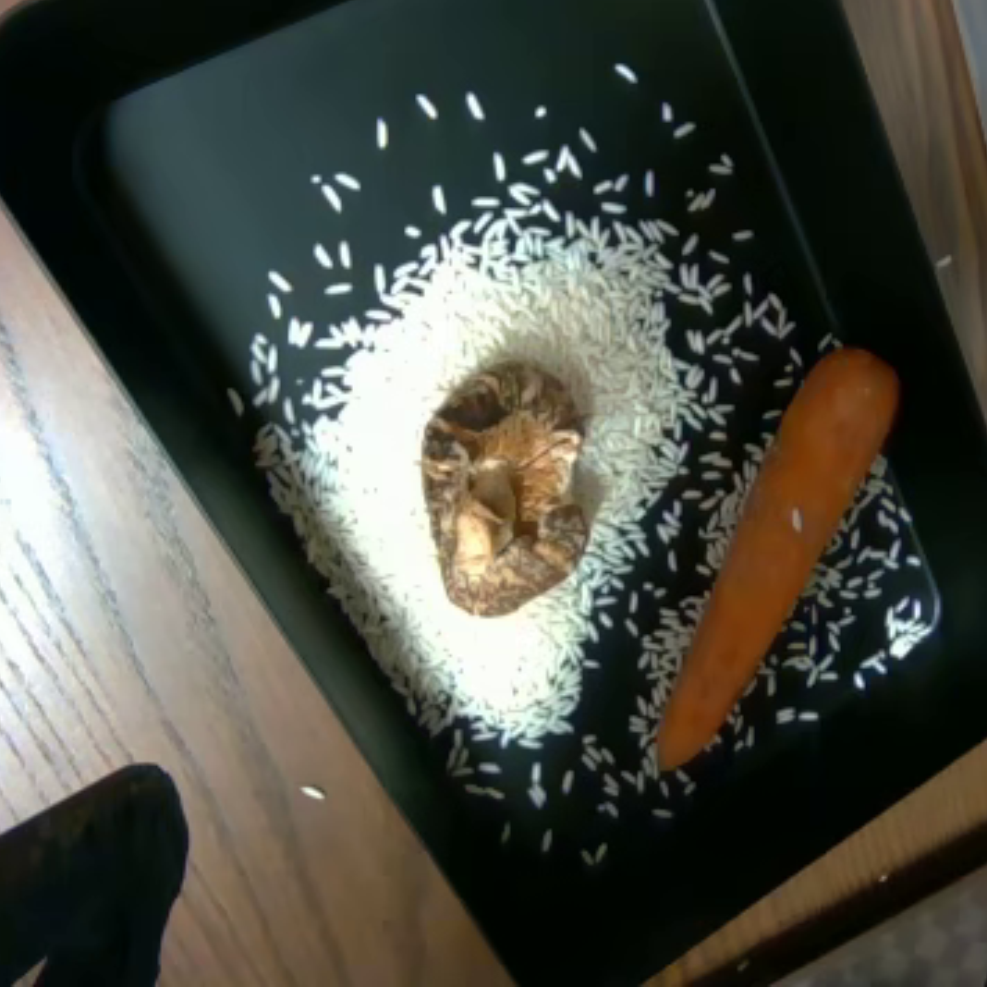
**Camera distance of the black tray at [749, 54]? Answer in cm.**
24.6 cm

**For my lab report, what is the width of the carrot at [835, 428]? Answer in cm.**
2.4 cm

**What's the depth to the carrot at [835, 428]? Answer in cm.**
25.1 cm

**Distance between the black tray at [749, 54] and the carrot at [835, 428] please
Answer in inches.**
4.2 in

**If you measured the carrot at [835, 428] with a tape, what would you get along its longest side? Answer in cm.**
13.3 cm

